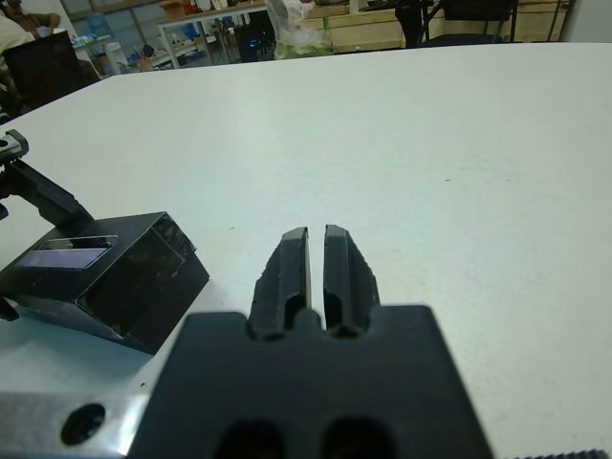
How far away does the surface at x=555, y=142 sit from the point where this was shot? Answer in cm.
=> 22.4cm
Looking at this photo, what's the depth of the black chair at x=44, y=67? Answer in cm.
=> 144.0cm
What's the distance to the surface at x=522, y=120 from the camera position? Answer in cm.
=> 25.8cm
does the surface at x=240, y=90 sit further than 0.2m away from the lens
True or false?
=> true
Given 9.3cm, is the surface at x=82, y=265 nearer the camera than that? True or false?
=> false
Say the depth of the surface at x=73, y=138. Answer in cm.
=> 40.4cm
